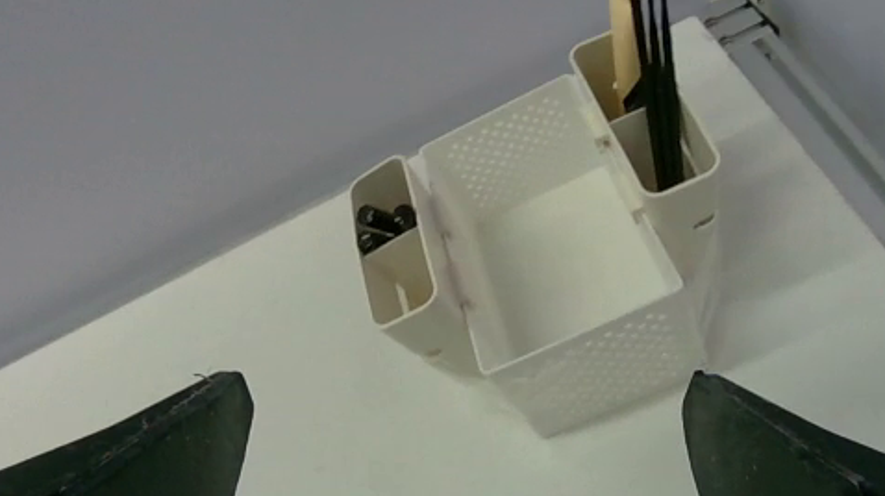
Prompt: Seen from the camera, does reaching the metal rail at (x=876, y=197) from its left put the hand between the tan flat stick at (x=621, y=30) and the metal rail at (x=876, y=197)?
(1) yes
(2) no
Response: (1) yes

Prompt: Moving from the tan flat stick at (x=621, y=30) to the metal rail at (x=876, y=197), does the horizontal pixel coordinate increase?
(1) no
(2) yes
Response: (2) yes

